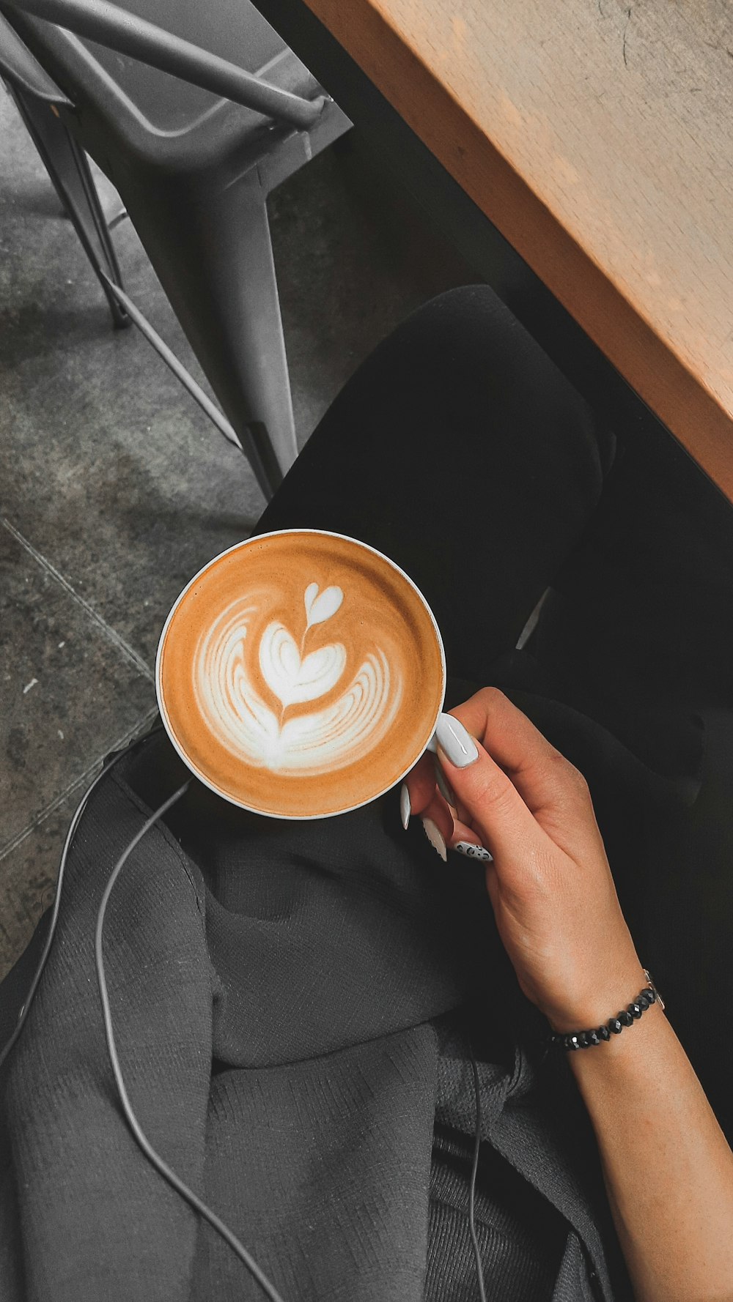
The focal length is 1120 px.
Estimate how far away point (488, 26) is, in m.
0.33
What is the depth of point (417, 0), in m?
0.33
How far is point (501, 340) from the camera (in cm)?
54.8
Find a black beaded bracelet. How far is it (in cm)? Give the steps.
Position in the image: (612, 1022)
Edge pixels: (558, 1048), (659, 994)
Size in the image = √((659 - 558)² + (1048 - 994)²) = 115 px
Actual size ≈ 4.6 cm
Depth = focal length · actual size / size in the image = 1120 · 4.6 / 115 = 44.8 cm
